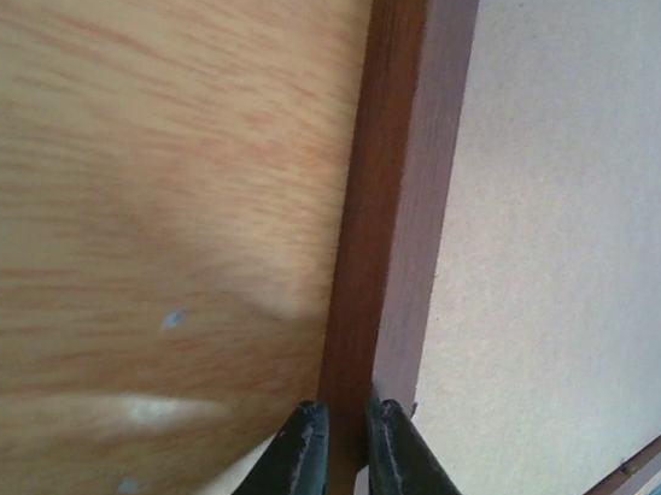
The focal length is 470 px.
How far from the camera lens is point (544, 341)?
167mm

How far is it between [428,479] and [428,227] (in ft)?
0.168

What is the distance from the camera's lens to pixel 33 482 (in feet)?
0.228

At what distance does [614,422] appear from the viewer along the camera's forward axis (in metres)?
0.240

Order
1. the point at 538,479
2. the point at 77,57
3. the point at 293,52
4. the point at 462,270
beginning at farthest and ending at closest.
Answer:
the point at 538,479 > the point at 462,270 > the point at 293,52 > the point at 77,57

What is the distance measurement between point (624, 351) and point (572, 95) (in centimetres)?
14.6

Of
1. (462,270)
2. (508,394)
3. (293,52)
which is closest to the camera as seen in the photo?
(293,52)

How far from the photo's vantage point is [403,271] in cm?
9.4

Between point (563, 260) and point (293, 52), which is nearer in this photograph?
point (293, 52)

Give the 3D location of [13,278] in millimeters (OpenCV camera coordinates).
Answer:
(-43, 4, 64)

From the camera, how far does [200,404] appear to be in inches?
3.37

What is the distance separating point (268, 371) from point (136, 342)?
0.090 feet

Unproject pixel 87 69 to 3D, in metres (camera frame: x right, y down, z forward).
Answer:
(-0.034, -0.025, 0.066)

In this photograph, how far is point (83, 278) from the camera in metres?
0.070

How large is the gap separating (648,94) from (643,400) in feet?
0.597

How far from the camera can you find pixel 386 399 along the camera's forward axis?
9.2 centimetres

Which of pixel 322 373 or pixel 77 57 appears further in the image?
pixel 322 373

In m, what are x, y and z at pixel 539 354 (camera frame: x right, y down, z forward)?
(0.075, 0.039, 0.166)

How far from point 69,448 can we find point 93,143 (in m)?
0.046

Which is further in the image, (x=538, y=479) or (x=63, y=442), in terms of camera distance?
(x=538, y=479)

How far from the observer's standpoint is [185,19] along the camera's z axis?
0.242 feet

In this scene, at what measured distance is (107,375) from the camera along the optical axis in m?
0.074

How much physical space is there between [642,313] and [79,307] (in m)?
0.261
